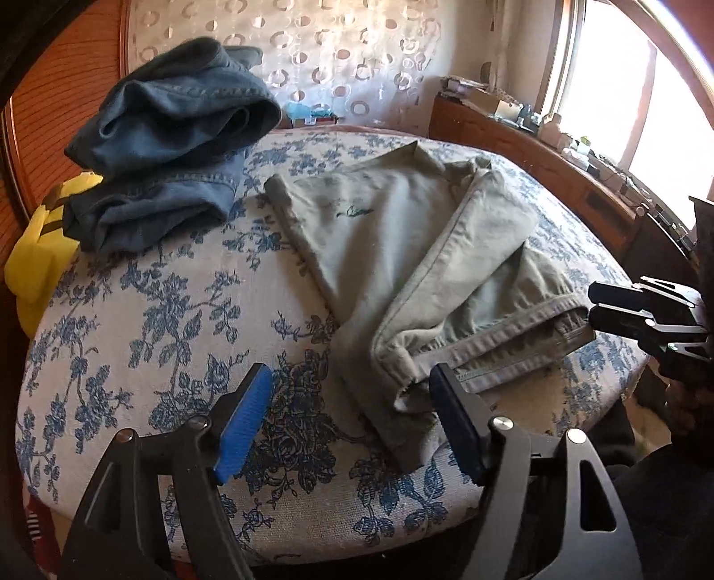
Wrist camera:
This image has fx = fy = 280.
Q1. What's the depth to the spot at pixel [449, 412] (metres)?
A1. 0.084 metres

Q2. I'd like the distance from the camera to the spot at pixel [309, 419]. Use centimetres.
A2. 11.1 centimetres

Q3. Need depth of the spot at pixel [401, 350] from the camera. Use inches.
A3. 4.3 inches

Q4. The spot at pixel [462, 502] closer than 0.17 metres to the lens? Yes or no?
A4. yes

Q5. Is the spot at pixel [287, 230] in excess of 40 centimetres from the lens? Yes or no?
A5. no

